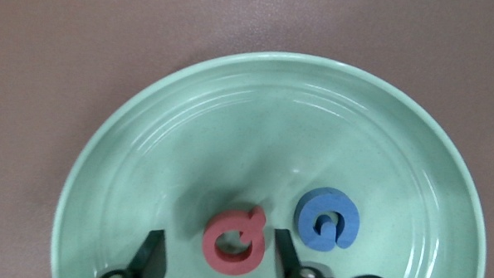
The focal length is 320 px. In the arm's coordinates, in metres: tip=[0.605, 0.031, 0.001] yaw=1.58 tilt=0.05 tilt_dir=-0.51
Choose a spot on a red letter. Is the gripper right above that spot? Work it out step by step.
Red letter: pixel (233, 240)
Where the gripper would land: (218, 244)
Offset right in the image ≈ 0.008 m
Offset up in the image ≈ 0.000 m
Image right, in the arm's axes = (cos(yaw), sin(yaw)) = (cos(1.58), sin(1.58)) = (-0.009, 1.000)
Image up, in the arm's axes = (-sin(yaw), cos(yaw)) = (-1.000, -0.009)
Move = offset right * image right + offset up * image up = 0.008 * (-0.009, 1.000) + 0.000 * (-1.000, -0.009) = (0.000, 0.008) m
New position = tip + move = (0.605, 0.031) + (0.000, 0.008) = (0.605, 0.039) m
Distance to move = sqrt(0.000^2 + 0.008^2) = 0.008 m
Lined up (within 0.02 m)? 0.008 < 0.02, so yes
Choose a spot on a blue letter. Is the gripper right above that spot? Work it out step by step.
Blue letter: pixel (326, 219)
Where the gripper would land: (218, 244)
Offset right in the image ≈ 0.055 m
Offset up in the image ≈ 0.012 m
Image right, in the arm's axes = (cos(yaw), sin(yaw)) = (cos(1.58), sin(1.58)) = (-0.009, 1.000)
Image up, in the arm's axes = (-sin(yaw), cos(yaw)) = (-1.000, -0.009)
Move = offset right * image right + offset up * image up = 0.055 * (-0.009, 1.000) + 0.012 * (-1.000, -0.009) = (-0.012, 0.055) m
New position = tip + move = (0.605, 0.031) + (-0.012, 0.055) = (0.593, 0.086) m
Distance to move = sqrt((-0.012)^2 + 0.055^2) = 0.056 m
Lined up (within 0.02 m)? 0.056 >= 0.02, so no
